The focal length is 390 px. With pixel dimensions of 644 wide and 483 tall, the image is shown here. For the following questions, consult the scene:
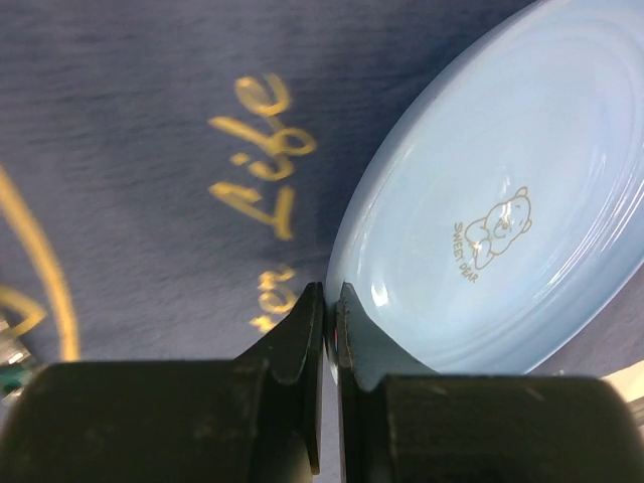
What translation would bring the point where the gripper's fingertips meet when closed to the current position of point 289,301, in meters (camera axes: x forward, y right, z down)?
(0.017, -0.017, 0.006)

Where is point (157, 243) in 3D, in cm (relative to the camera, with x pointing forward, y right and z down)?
(12.9, -5.6, 0.0)

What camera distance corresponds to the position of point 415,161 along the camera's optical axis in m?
0.14

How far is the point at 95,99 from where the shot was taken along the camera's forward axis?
0.10 meters

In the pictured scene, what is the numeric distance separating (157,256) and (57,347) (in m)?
0.05

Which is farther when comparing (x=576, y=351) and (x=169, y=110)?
(x=576, y=351)

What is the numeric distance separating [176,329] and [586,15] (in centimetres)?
18.3

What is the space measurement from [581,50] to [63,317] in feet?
0.66

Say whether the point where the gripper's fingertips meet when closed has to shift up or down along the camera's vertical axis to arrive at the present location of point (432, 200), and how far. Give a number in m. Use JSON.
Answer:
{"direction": "up", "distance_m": 0.035}

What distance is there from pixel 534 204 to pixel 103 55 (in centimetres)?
17.6

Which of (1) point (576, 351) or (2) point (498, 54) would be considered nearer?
(2) point (498, 54)

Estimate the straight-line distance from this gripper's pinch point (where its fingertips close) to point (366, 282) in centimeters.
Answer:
1.9

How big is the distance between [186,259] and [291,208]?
41mm

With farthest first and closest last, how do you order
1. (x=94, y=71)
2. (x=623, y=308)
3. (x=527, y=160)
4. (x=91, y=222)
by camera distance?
(x=623, y=308)
(x=527, y=160)
(x=91, y=222)
(x=94, y=71)

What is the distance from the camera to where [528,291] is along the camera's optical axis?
218 millimetres

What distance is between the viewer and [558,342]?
232 mm

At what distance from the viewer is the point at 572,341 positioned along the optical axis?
0.30m

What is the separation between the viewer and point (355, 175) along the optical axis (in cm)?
14.2

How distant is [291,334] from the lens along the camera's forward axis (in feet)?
0.31

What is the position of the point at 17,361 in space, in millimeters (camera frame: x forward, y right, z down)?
(134, -107, 41)

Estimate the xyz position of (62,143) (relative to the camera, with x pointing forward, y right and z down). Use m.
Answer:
(0.103, -0.070, -0.026)

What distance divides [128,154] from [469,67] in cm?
10.6

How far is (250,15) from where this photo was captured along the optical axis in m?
0.10

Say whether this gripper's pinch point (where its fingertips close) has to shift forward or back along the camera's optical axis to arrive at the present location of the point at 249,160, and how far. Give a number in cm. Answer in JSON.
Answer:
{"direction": "back", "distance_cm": 2.5}

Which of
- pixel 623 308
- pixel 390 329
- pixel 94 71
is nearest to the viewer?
pixel 94 71

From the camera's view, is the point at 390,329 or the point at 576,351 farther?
the point at 576,351

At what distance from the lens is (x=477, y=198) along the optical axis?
16.3 centimetres
